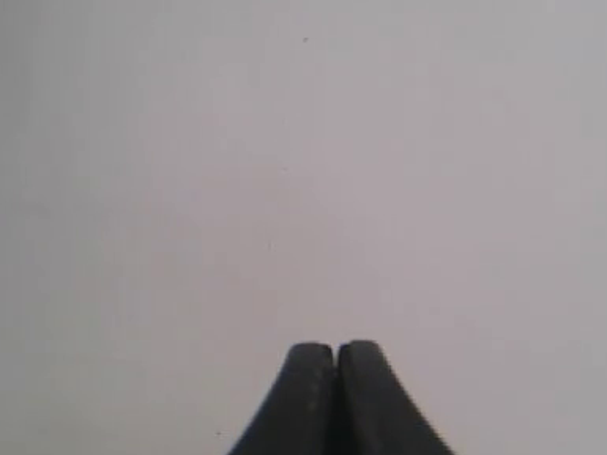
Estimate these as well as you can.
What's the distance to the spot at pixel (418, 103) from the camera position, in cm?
63.0
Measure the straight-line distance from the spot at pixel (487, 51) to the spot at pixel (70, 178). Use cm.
38.3
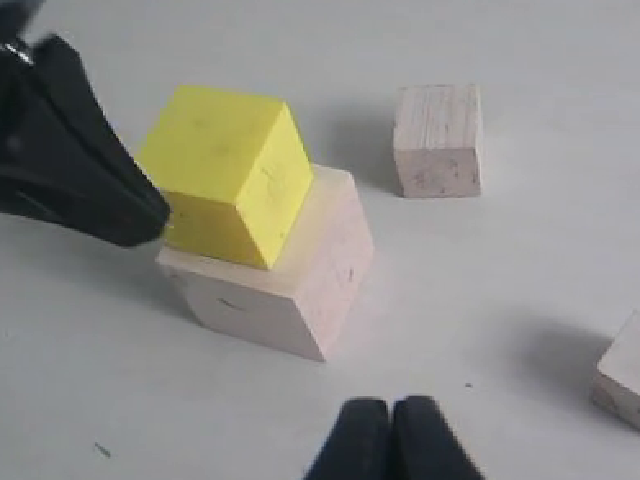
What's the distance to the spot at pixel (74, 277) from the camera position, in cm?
53.4
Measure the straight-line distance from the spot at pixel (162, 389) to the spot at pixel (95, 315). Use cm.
7.3
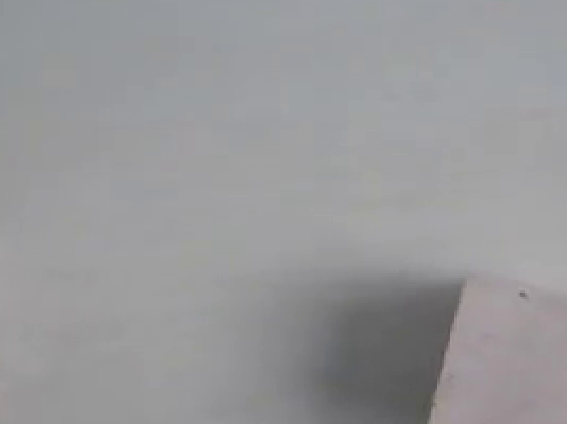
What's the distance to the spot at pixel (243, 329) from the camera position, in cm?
28.1
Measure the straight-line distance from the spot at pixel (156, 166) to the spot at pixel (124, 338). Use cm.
4.8
